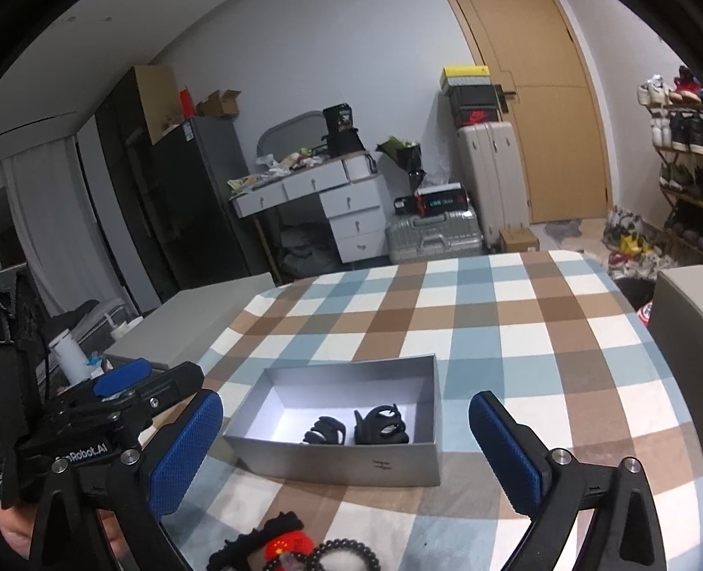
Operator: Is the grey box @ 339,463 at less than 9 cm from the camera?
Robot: No
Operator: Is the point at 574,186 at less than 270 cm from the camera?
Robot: Yes
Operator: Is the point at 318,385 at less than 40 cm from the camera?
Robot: Yes
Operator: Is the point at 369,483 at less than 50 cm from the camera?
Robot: Yes
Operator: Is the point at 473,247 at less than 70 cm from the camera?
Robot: No
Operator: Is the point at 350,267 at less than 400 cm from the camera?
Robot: Yes
